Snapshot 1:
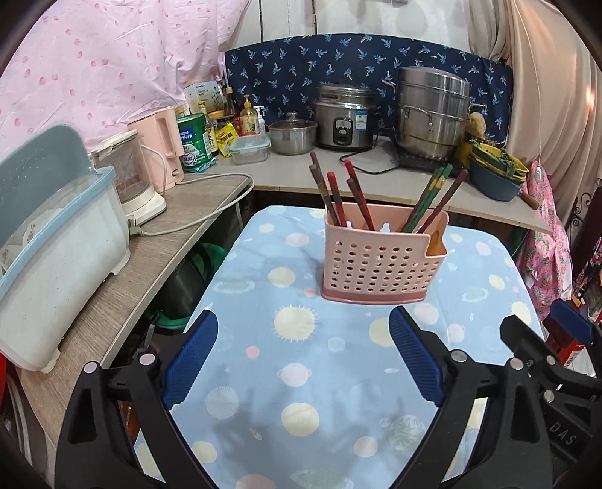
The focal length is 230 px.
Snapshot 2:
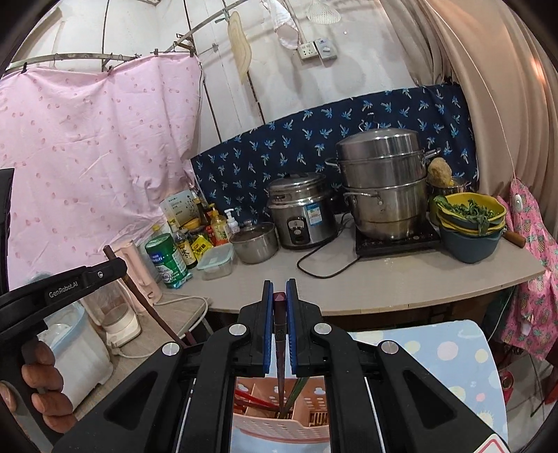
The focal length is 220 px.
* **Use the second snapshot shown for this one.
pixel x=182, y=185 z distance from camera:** 43.7 inches
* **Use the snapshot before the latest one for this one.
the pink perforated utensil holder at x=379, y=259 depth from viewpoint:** 11.6 inches
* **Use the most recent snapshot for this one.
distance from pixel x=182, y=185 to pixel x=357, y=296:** 41.4 inches
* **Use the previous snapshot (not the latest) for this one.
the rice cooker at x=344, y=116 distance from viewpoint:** 28.7 inches
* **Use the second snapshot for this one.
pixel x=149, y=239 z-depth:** 34.4 inches
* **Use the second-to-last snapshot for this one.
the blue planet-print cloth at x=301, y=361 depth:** 11.2 inches
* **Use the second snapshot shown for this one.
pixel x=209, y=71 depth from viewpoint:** 37.6 inches
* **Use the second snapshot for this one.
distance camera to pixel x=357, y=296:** 19.7 inches
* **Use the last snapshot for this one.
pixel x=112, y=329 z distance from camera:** 18.6 inches
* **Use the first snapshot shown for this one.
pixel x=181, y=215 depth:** 19.0 inches
